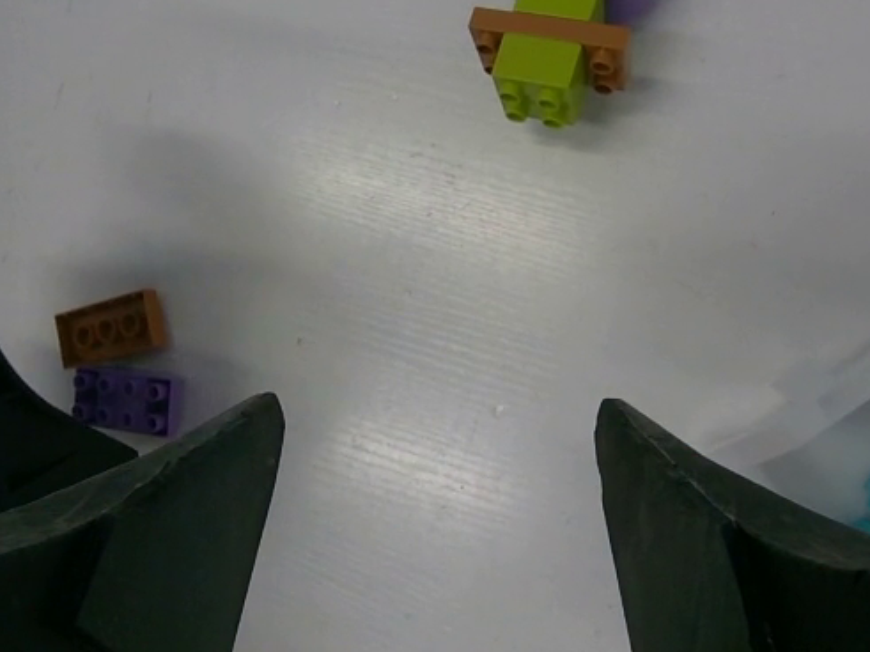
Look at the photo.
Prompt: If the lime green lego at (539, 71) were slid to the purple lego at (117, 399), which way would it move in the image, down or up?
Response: Down.

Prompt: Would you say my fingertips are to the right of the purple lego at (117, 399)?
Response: Yes.

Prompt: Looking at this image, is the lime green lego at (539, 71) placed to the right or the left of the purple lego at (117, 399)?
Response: Right.

